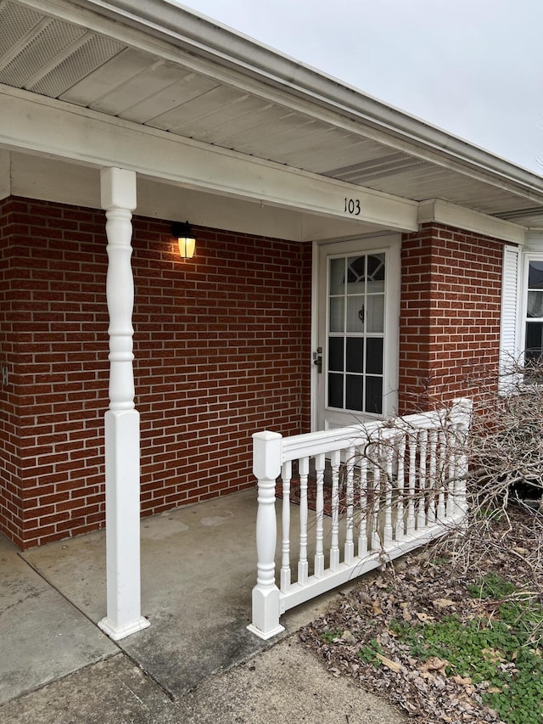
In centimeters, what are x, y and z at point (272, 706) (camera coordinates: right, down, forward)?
(1, 151, 233)

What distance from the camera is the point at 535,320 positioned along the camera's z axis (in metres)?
6.08

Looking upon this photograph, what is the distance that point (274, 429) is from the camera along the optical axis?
555cm

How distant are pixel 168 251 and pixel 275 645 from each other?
10.3 feet

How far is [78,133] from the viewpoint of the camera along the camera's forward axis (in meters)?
2.64

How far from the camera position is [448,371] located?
16.4ft

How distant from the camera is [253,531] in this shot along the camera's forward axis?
425 cm

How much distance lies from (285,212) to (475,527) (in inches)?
141

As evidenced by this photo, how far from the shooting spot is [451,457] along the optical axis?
4.03 m

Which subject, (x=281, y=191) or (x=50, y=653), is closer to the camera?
(x=50, y=653)

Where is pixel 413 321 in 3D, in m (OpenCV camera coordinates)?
(1.29, -0.37, 4.82)

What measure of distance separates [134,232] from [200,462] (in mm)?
2110

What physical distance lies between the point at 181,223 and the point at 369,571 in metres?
3.12

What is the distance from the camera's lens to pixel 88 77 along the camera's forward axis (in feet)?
7.74

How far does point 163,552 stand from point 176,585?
1.71ft

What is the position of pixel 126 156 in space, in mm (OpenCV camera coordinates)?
(-764, -1085, 2809)

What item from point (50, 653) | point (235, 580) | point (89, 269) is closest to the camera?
point (50, 653)

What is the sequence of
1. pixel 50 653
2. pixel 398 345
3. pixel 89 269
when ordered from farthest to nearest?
pixel 398 345
pixel 89 269
pixel 50 653

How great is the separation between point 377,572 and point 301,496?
1.05 metres

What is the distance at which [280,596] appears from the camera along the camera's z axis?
295 centimetres

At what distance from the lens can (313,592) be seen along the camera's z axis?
314 cm

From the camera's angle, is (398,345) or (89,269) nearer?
(89,269)
